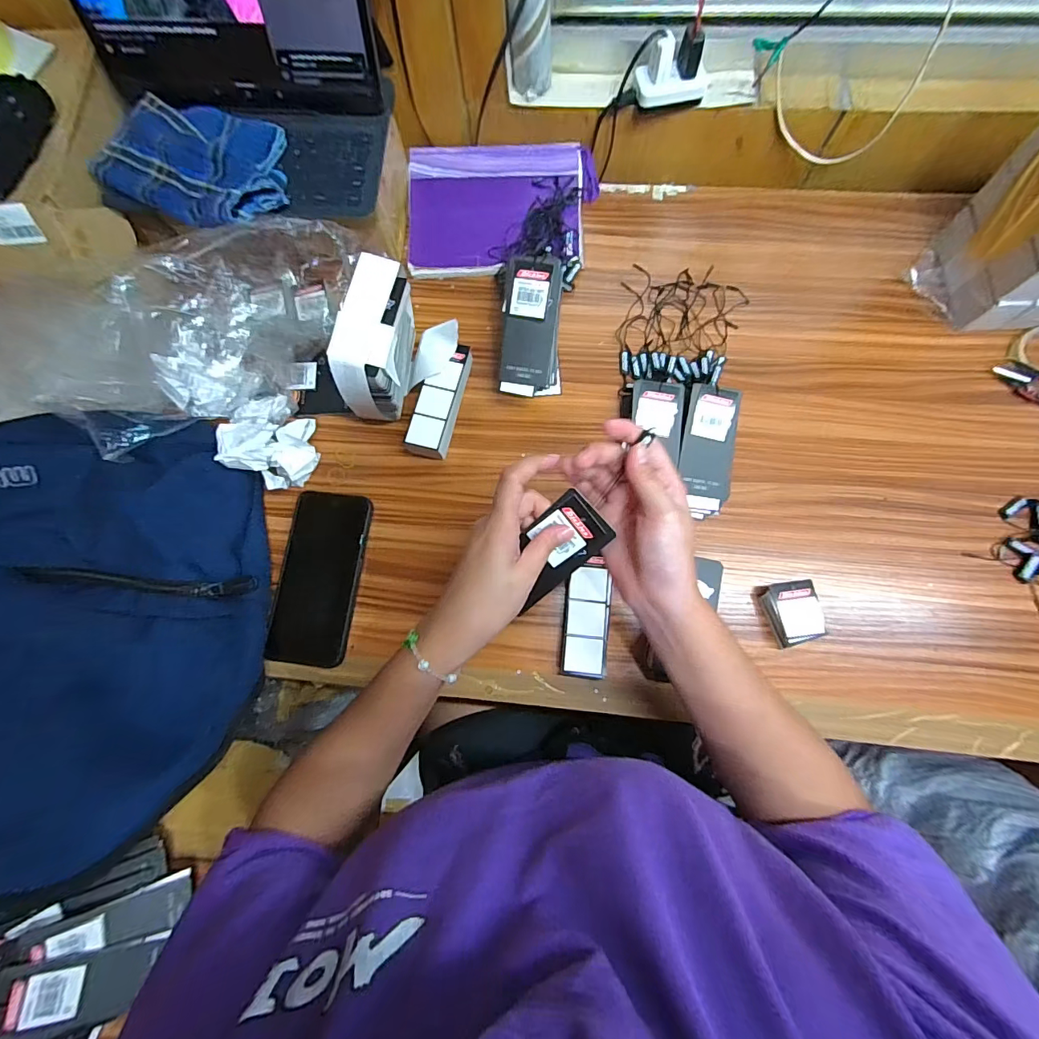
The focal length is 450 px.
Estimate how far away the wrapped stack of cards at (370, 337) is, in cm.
46.0
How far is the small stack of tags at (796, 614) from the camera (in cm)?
42.8
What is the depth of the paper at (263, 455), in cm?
45.4
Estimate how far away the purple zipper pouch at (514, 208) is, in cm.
53.0
